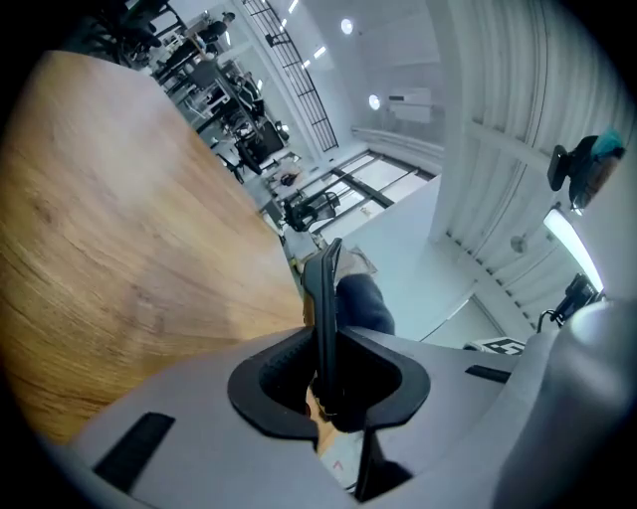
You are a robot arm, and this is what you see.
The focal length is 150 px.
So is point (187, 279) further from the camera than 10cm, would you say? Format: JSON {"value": true}
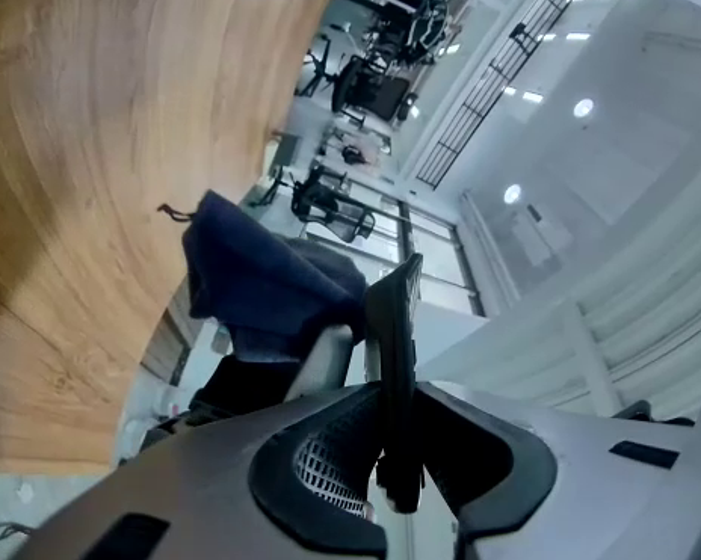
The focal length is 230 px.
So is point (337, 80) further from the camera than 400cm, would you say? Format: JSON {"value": false}
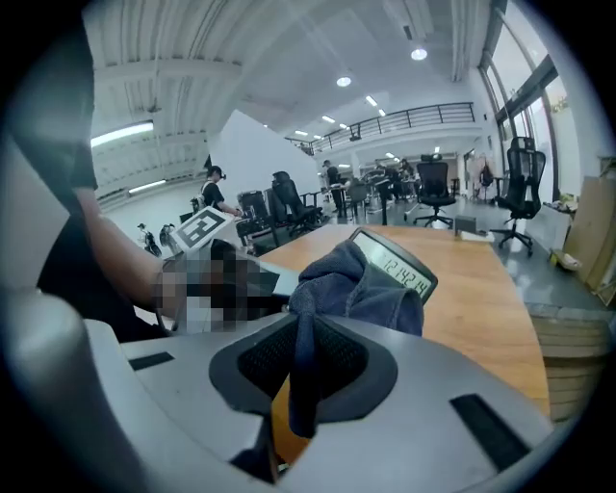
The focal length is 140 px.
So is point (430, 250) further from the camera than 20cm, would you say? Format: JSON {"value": true}
